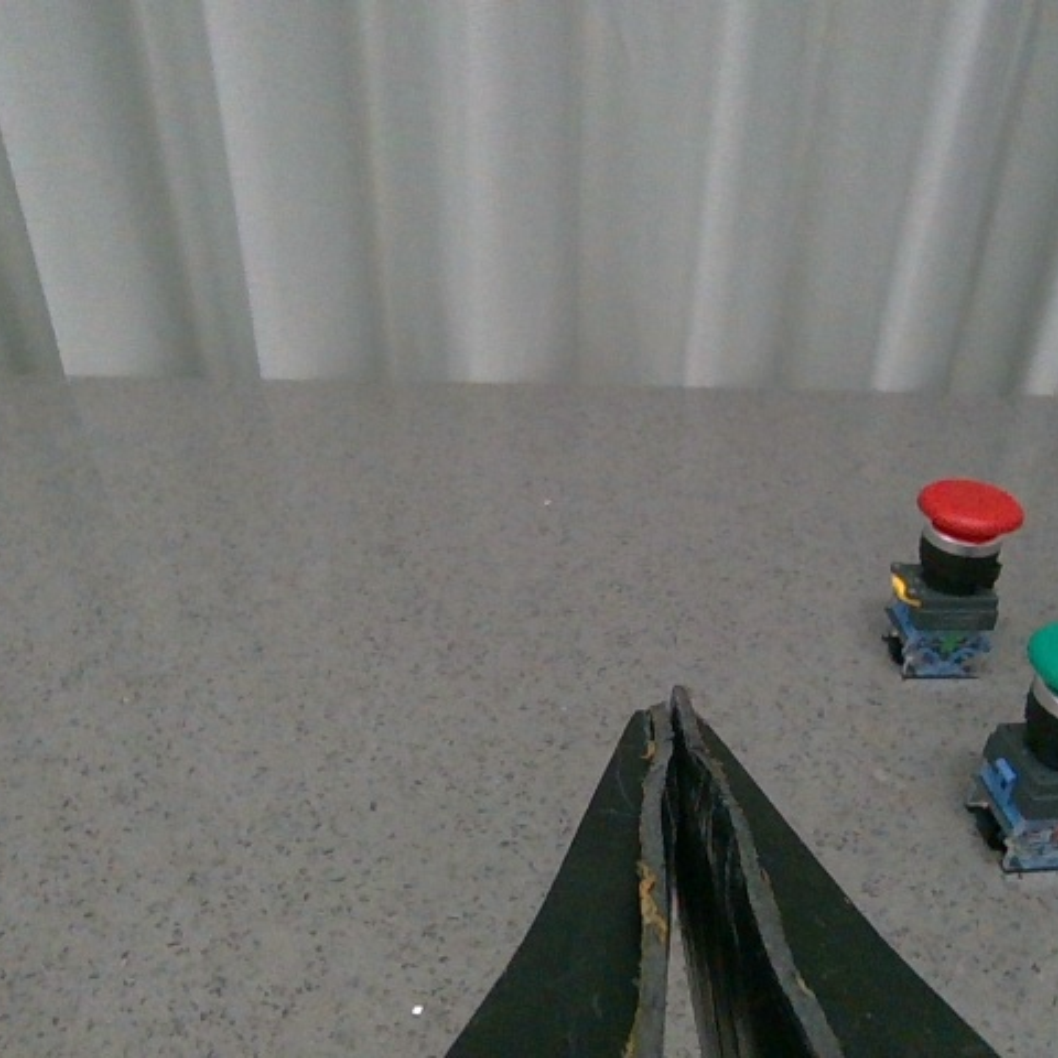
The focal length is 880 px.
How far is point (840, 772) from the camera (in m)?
0.316
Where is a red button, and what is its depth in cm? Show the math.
Location: (970, 512)
Edge pixels: (919, 493), (1019, 527)
Size in the image = √((1019 − 919)² + (527 − 493)²) = 106 px
Real size ≈ 3.7 cm
Distance = focal length × real size ÷ size in the image = 880 × 3.7 ÷ 106 = 30.7 cm
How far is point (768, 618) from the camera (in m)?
0.399
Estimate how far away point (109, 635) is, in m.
0.382
